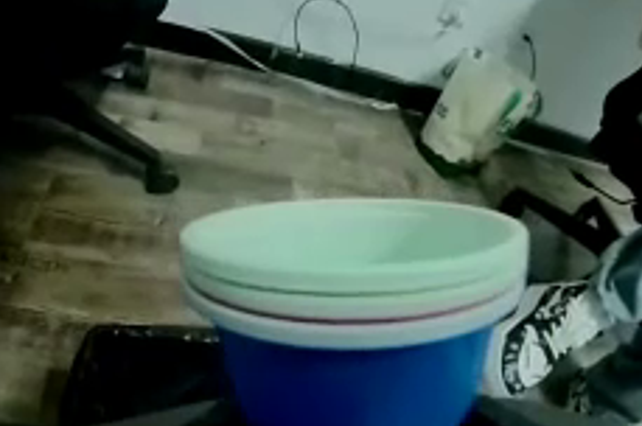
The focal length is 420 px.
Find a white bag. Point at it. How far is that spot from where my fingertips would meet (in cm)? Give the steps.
Where the fingertips would meet: at (386, 394), depth ≈ 11.0 cm
White bag: at (486, 96), depth ≈ 108.2 cm
Ahead = object depth - fingertip depth = 108.2 - 11.0 = 97.2 cm
Right of the fingertips ≈ 33.4 cm
Down from the fingertips ≈ -32.8 cm
Straight-line distance = √(ahead² + right² + down²) = √(97.2² + 33.4² + (-32.8)²) = 107.9 cm
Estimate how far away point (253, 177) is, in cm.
93.1
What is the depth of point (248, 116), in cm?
106.6
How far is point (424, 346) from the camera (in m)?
0.062
